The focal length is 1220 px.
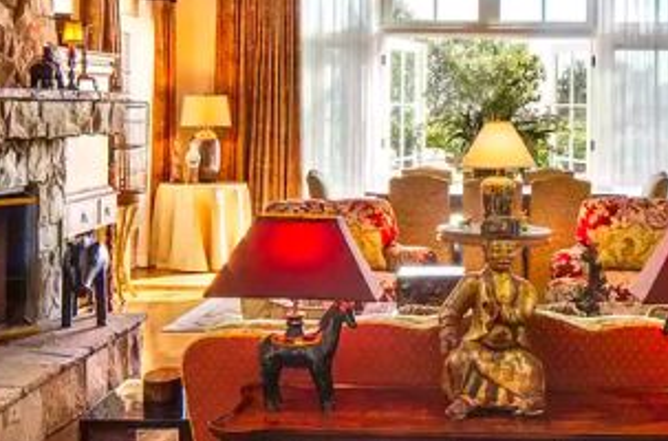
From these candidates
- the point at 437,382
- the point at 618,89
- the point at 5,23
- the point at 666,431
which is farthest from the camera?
the point at 618,89

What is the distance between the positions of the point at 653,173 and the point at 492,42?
1.79m

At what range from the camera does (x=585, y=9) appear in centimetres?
1041

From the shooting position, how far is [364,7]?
34.8 ft

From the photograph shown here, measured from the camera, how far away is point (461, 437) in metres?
2.61

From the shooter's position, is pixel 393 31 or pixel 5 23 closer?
pixel 5 23

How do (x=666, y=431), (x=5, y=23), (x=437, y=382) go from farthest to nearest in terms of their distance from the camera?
(x=5, y=23)
(x=437, y=382)
(x=666, y=431)

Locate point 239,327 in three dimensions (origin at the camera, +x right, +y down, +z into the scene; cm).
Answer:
(-24, 28, 324)

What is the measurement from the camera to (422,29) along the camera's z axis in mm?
10551

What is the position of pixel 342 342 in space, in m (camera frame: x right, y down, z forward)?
(0.02, 0.31, 3.11)

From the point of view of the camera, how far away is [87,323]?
6.10 metres

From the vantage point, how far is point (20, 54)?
5.89 meters

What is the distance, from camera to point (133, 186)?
966 centimetres

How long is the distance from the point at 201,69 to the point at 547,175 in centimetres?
412

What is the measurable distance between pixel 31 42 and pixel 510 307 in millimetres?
3902

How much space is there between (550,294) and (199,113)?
484 centimetres

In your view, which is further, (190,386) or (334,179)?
(334,179)

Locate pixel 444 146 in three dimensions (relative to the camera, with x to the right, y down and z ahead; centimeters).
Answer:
(95, -63, 1044)

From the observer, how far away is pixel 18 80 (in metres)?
5.83

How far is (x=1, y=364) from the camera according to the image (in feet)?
16.9

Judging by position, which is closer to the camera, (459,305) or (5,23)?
(459,305)

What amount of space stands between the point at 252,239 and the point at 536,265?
4.84m

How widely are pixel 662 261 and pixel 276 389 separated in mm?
934
